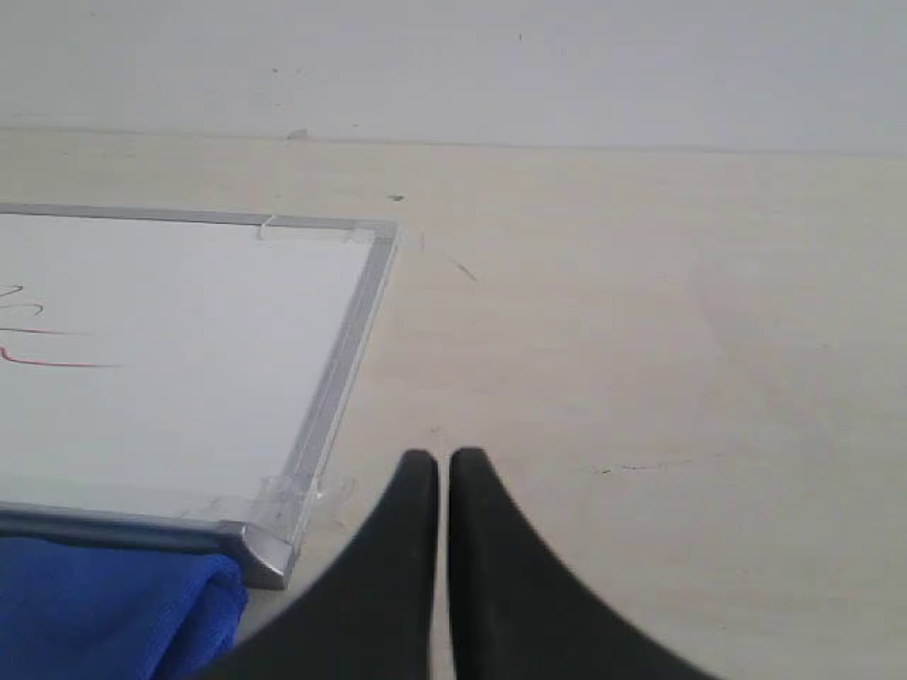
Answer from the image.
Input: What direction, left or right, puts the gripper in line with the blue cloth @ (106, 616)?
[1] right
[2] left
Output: [2] left
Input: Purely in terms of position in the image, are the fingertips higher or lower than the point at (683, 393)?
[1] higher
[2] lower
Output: [2] lower
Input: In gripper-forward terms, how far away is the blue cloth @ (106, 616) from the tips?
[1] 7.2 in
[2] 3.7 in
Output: [2] 3.7 in
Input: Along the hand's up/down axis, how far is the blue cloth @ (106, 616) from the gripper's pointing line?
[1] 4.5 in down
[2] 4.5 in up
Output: [1] 4.5 in down
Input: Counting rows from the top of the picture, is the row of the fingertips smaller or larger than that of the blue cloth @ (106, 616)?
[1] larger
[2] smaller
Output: [2] smaller
